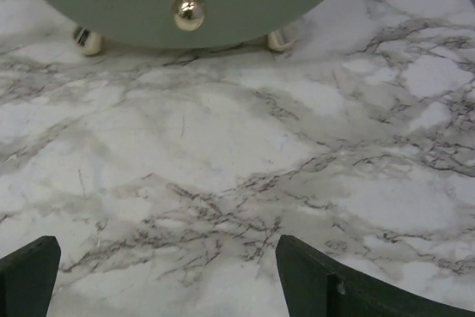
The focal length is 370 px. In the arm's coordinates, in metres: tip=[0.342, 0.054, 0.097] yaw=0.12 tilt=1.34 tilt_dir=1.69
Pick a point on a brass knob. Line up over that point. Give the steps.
Brass knob: at (188, 8)
Going straight down, the gripper lands at: (171, 290)
Gap right in the picture ~ 0.013 m
Gap up in the picture ~ 0.164 m
Picture right, in the arm's axes = (cos(yaw), sin(yaw)) = (cos(0.12), sin(0.12)) = (0.993, 0.120)
Picture up, in the arm's axes = (-sin(yaw), cos(yaw)) = (-0.120, 0.993)
Move = gap right * picture right + gap up * picture up = 0.013 * (0.993, 0.120) + 0.164 * (-0.120, 0.993) = (-0.007, 0.164) m
Goal = tip + move = (0.342, 0.054) + (-0.007, 0.164) = (0.335, 0.218) m
Length of the move = sqrt((-0.007)**2 + 0.164**2) = 0.164 m
Lined up already (within 0.02 m)? 0.164 >= 0.02, so no
